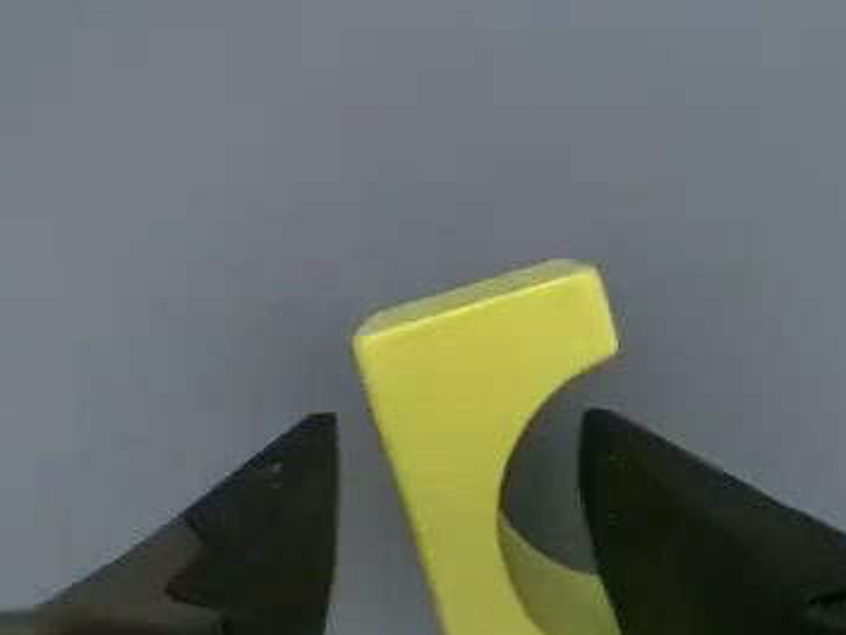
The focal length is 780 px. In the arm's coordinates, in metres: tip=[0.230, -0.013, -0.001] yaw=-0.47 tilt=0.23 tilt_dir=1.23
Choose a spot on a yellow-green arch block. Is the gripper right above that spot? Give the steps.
Yellow-green arch block: pixel (480, 473)
Where the gripper would land: (456, 449)
Offset right in the image ~ 0.001 m
Offset up in the image ~ 0.003 m
Image right, in the arm's axes = (cos(yaw), sin(yaw)) = (cos(-0.47), sin(-0.47)) = (0.892, -0.453)
Image up, in the arm's axes = (-sin(yaw), cos(yaw)) = (0.453, 0.892)
Move = offset right * image right + offset up * image up = 0.001 * (0.892, -0.453) + 0.003 * (0.453, 0.892) = (0.002, 0.002) m
Goal = tip + move = (0.230, -0.013) + (0.002, 0.002) = (0.232, -0.011) m
Length of the move = sqrt(0.002**2 + 0.002**2) = 0.003 m
Lined up (within 0.02 m)? 0.003 < 0.02, so yes
